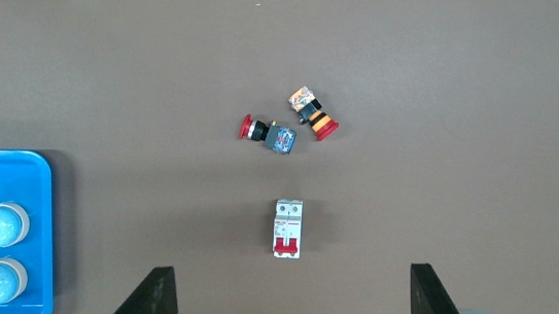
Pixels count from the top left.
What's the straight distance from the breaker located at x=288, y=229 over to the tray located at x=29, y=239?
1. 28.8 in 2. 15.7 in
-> 2.
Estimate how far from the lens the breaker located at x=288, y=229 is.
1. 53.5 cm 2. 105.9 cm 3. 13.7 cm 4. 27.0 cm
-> 1.
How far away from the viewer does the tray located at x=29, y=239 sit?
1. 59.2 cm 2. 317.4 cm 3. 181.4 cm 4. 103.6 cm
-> 1.
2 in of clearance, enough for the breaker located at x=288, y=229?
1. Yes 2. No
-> 1.
